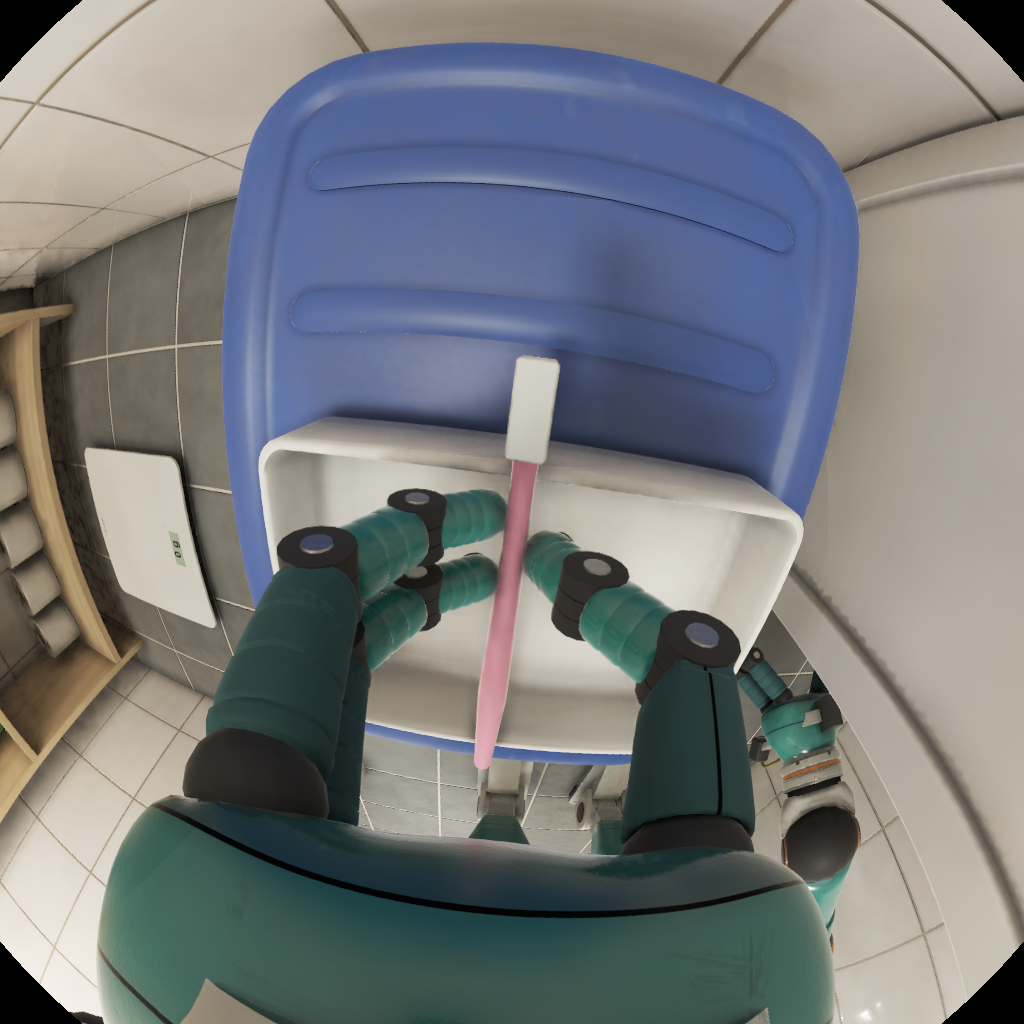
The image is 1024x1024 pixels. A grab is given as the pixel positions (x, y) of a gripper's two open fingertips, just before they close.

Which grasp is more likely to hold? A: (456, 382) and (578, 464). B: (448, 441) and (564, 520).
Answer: A

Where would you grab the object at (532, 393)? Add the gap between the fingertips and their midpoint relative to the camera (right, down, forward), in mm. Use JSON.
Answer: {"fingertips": [[477, 391], [585, 407]], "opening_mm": 33, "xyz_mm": [6, -34, 118]}

